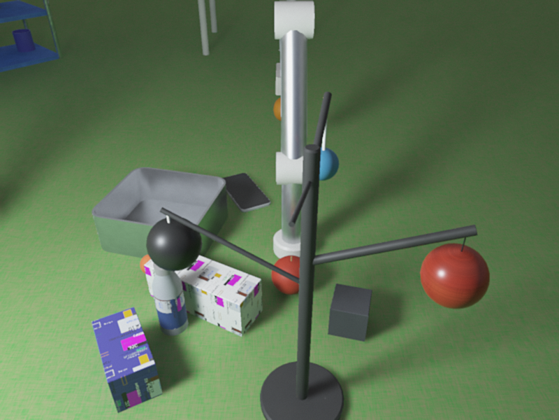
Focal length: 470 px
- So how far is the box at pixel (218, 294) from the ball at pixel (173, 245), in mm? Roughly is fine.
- 245 millimeters.
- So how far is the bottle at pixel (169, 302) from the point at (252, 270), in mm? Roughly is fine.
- 217 millimeters.
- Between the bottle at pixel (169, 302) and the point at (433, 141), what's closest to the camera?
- The bottle at pixel (169, 302).
